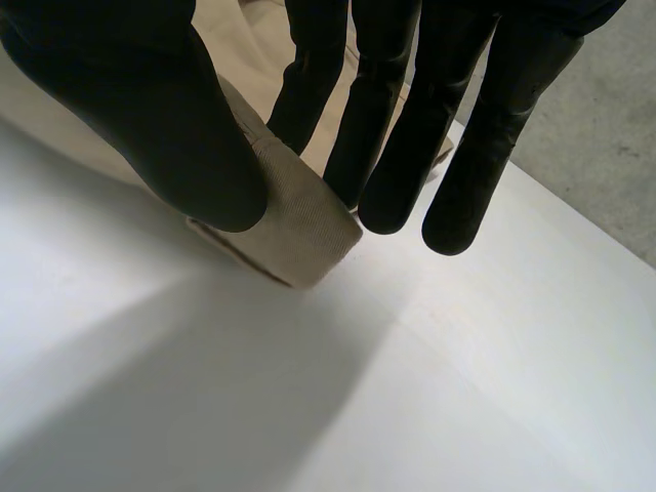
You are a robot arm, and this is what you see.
In this picture, how far from the camera is the spot at pixel 571,140?
around 61.5 cm
The spot at pixel 648,248 closer than the spot at pixel 182,407?
no
Depth to the spot at pixel 41,402, please.
around 12.4 cm
